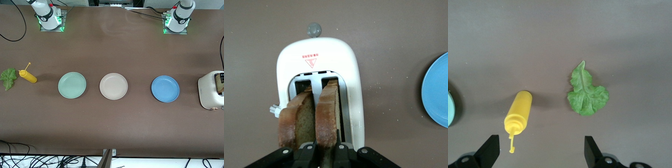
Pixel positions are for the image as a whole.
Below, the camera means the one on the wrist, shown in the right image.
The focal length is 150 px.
Robot, how far are your fingertips from the leaf seen at [586, 95]?
[A] 509 millimetres
[B] 286 millimetres
Answer:
B
